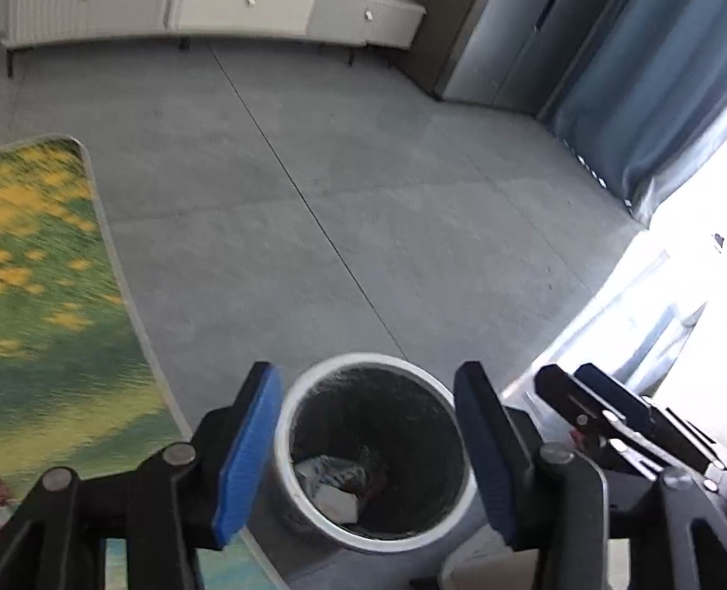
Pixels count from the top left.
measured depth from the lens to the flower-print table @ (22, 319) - 21 cm
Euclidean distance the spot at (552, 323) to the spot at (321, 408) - 84 cm
